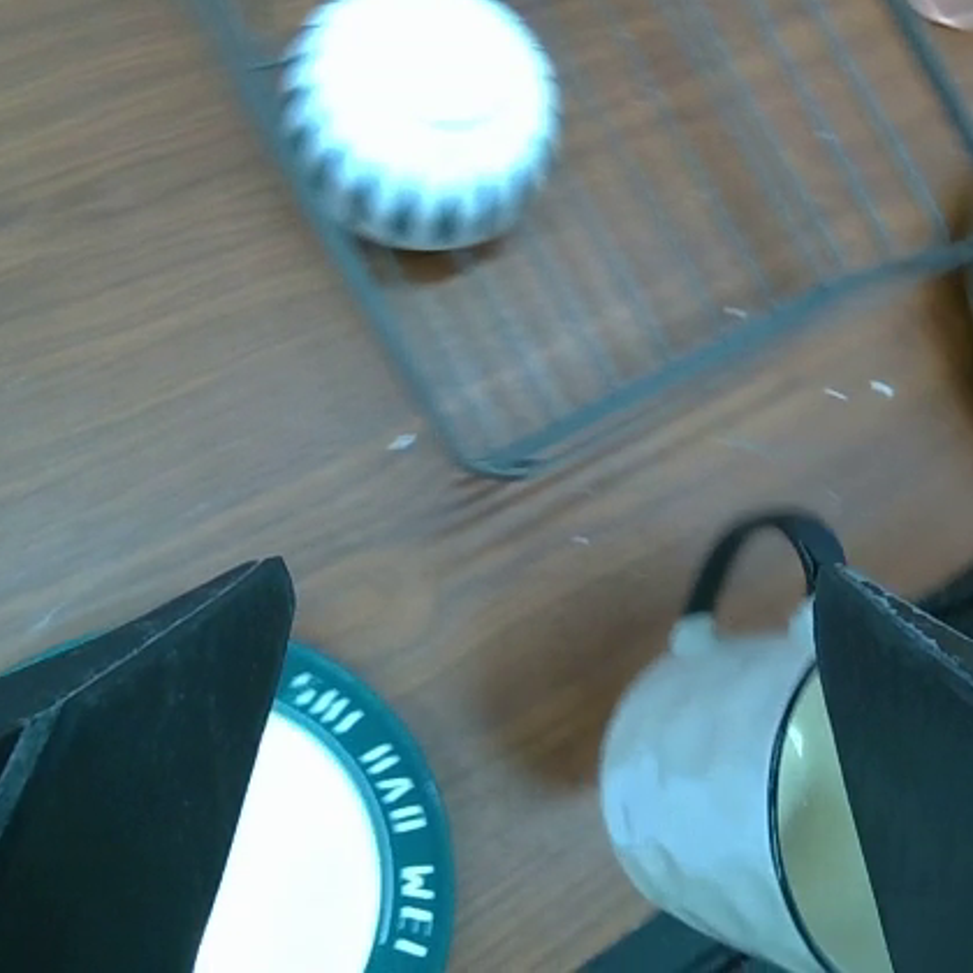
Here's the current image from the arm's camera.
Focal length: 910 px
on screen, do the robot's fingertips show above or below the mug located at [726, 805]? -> Above.
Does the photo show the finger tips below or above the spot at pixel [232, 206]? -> Below.
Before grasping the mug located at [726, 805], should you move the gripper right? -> Yes.
